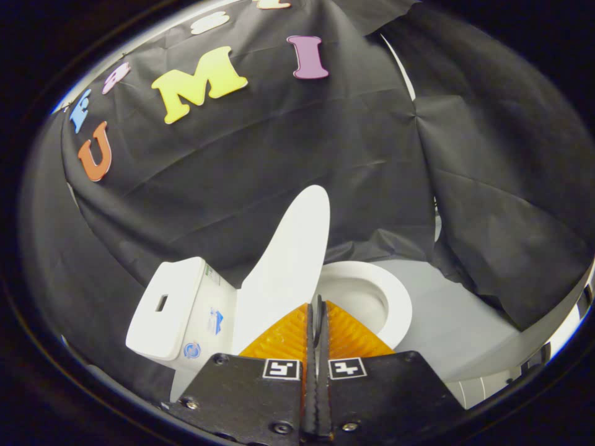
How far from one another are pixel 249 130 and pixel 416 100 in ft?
2.30

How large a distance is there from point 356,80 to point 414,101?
258 millimetres

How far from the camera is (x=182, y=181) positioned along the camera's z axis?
0.82 meters

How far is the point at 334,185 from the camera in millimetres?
914

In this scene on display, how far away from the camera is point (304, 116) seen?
71.6cm

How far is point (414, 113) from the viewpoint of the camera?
0.60m

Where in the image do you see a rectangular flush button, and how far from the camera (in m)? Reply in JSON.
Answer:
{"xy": [161, 303], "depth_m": 0.394}

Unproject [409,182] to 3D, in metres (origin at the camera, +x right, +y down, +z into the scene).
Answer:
(0.523, -0.223, 0.814)

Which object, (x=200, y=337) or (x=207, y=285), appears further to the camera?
(x=207, y=285)

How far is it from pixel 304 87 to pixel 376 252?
1040 mm

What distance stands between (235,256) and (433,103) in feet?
4.23

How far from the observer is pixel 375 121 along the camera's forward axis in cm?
69.6

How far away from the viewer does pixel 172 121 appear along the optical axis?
0.62m

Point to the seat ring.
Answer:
[396,303]

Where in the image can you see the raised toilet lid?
(288,266)

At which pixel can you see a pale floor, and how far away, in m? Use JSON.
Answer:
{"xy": [460, 328], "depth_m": 0.506}

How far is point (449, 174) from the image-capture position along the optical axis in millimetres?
587

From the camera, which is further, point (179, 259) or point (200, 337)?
point (179, 259)

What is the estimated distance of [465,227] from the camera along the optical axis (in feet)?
1.98

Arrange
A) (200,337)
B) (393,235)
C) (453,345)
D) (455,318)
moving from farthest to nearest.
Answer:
(393,235), (455,318), (453,345), (200,337)

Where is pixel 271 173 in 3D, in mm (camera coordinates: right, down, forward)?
(-120, -250, 859)

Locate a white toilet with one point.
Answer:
(263, 303)
